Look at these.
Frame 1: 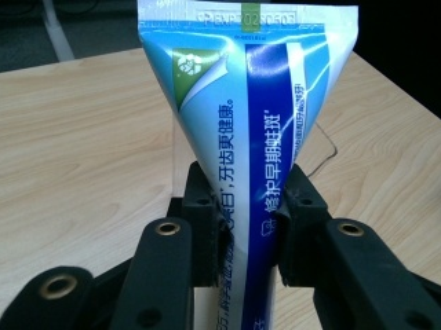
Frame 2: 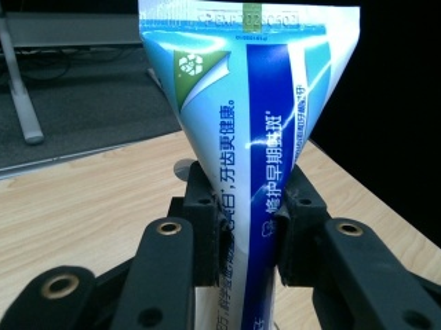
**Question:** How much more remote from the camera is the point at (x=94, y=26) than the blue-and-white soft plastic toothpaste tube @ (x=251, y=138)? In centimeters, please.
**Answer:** The point at (x=94, y=26) sits 129.4 cm further back.

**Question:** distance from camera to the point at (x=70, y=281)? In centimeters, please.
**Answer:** Estimated at 5.9 cm.

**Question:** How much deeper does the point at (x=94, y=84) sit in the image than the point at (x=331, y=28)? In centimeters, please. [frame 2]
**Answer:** 148.6 cm, approximately.

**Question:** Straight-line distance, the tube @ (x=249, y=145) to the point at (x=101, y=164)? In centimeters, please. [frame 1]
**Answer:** About 27.3 cm, straight-line.

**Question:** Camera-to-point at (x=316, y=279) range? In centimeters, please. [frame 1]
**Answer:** Looks like 8.1 cm.

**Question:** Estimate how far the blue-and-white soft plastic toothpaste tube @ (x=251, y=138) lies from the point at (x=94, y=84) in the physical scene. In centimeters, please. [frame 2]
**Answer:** Looks like 168.9 cm.

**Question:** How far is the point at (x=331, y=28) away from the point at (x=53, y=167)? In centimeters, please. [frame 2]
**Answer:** Roughly 39.9 cm.

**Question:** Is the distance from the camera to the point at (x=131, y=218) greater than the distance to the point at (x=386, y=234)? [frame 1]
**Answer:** no

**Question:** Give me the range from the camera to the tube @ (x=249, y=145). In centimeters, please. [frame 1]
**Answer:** Looks like 7.8 cm.

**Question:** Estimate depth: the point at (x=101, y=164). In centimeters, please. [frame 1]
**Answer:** 31.4 cm.

